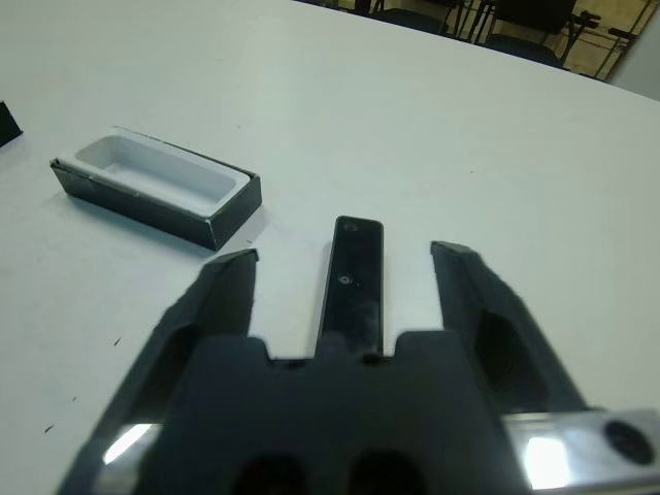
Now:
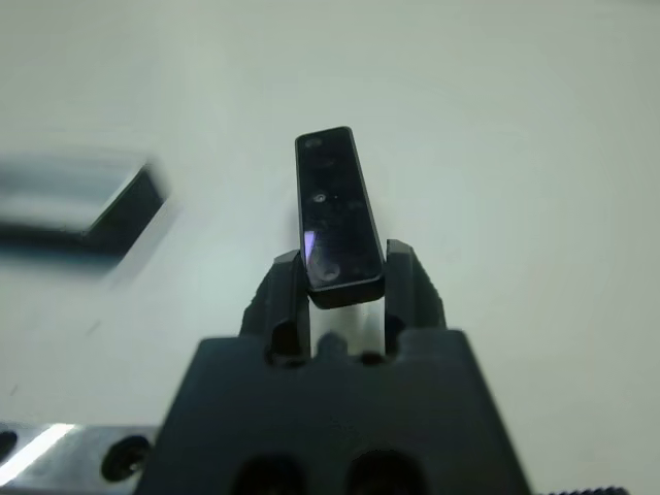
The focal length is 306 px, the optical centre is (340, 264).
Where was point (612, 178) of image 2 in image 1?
out of view
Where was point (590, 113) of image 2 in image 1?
out of view
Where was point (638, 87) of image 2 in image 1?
out of view
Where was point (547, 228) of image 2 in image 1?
[618, 301]
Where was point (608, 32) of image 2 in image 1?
out of view
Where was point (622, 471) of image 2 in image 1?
out of view
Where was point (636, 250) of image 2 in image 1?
out of view
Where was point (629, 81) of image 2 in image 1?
out of view
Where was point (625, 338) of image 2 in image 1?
out of view
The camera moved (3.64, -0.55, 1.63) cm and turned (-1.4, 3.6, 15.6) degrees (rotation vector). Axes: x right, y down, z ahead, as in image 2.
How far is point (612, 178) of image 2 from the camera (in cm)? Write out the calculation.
In image 1: out of view, so can't triangulate
Estimated depth ≈ 20.2 cm
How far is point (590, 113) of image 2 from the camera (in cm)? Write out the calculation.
In image 1: out of view, so can't triangulate
Estimated depth ≈ 25.5 cm
